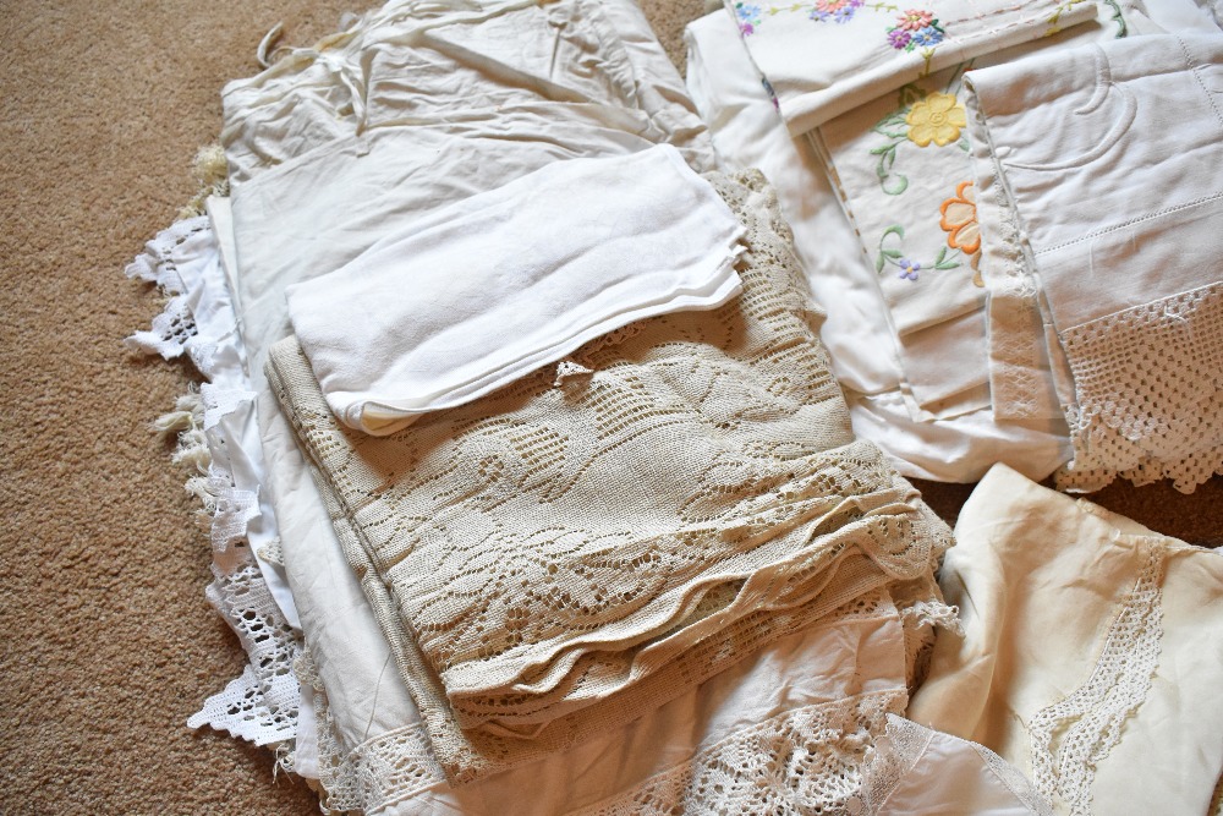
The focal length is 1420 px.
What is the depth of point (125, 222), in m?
1.010
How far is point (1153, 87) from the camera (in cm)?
84.0
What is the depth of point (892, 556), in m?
0.777
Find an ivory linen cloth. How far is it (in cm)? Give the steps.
Pixel: (625, 567)
Endpoints: (371, 596), (875, 449)
Size in pixels = √((875 - 371)² + (596 - 449)²) = 525 px
Physical size ≈ 29.0 cm
Distance = focal length · physical size / size in pixels = 1420 · 29.0 / 525 = 78.4 cm
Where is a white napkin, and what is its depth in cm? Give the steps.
Pixel: (513, 285)
Endpoints: (311, 362), (722, 204)
Size in pixels = √((722 - 311)² + (362 - 204)²) = 440 px
Physical size ≈ 25.9 cm
Distance = focal length · physical size / size in pixels = 1420 · 25.9 / 440 = 83.6 cm
